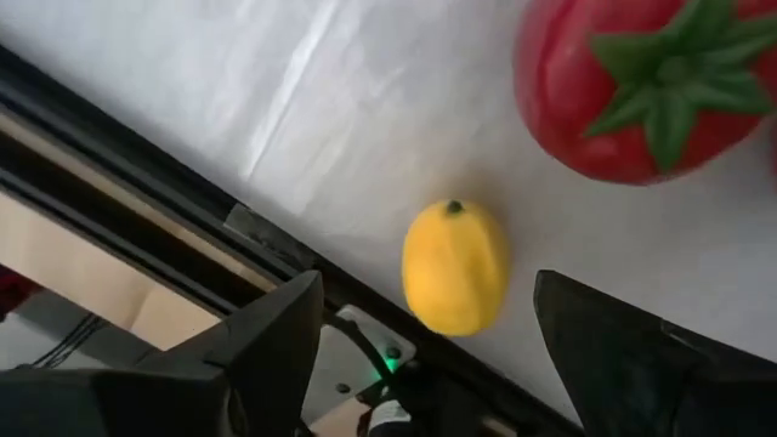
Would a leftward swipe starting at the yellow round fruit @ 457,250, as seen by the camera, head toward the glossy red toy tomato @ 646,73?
no
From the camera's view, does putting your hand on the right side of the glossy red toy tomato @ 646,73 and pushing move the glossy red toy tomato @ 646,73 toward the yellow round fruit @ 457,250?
yes
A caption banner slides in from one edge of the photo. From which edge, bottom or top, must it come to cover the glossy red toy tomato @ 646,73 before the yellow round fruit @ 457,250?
top
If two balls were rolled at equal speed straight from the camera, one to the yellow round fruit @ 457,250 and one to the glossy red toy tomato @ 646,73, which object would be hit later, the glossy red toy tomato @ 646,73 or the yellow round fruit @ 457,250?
the yellow round fruit
